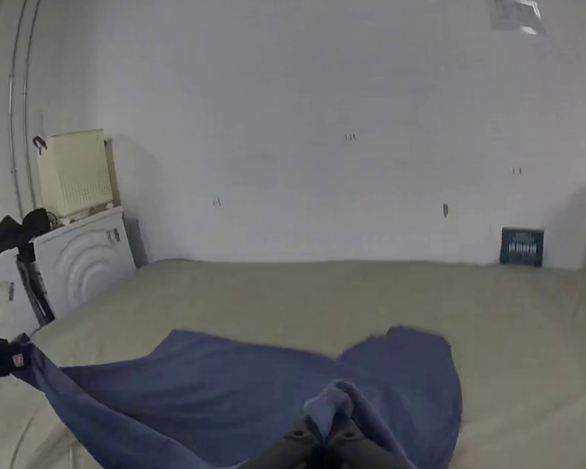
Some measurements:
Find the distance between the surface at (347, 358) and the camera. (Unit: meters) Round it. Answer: 0.49 meters
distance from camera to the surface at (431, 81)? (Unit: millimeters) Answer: 877 millimeters
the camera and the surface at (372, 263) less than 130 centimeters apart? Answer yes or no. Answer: Yes
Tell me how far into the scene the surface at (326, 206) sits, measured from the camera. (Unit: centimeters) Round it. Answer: 114 centimeters
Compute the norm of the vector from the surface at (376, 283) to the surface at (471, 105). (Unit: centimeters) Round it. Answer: 72 centimeters
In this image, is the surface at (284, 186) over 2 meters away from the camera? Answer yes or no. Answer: No
